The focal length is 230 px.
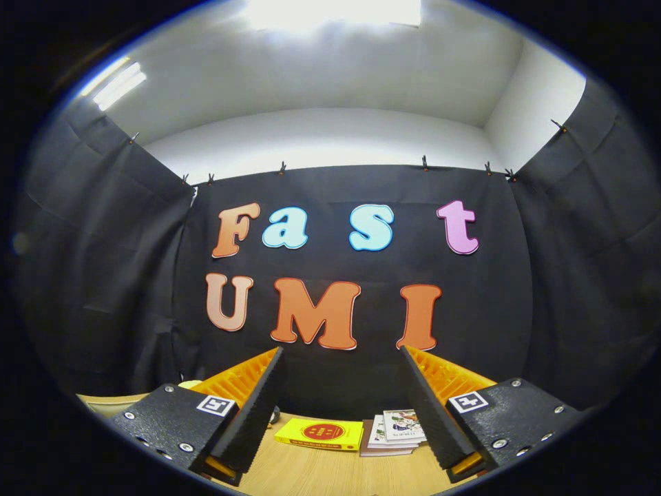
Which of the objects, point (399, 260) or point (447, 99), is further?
point (447, 99)

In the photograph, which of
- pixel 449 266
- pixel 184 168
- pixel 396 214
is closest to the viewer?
pixel 449 266

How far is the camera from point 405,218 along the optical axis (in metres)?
0.985

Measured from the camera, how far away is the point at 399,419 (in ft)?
1.671

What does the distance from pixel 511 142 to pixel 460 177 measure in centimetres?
145.6

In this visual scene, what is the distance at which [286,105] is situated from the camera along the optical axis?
2.138 metres

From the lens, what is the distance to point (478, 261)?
0.833 meters

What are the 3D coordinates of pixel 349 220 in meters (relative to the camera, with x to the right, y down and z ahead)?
(0.087, -0.149, 1.036)

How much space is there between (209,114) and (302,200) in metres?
2.489

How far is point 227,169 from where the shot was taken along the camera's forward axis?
195.4cm

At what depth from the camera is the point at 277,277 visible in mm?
987

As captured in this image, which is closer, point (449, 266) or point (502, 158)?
point (449, 266)

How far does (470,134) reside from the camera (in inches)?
74.49

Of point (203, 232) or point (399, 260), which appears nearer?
point (399, 260)

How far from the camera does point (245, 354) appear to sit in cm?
87.0

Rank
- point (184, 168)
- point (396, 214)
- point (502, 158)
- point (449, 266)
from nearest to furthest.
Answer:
point (449, 266) → point (396, 214) → point (502, 158) → point (184, 168)

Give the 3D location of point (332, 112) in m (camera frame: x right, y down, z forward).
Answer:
(0.006, -1.783, 2.153)

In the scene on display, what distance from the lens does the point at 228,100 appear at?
1.968 m

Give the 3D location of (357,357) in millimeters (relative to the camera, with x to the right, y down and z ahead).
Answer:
(97, 477, 759)

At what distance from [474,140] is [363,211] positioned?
201.4 centimetres

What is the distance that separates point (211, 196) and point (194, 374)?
4.238 ft

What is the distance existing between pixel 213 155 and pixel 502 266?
9.056 feet

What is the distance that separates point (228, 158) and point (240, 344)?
6.705 ft
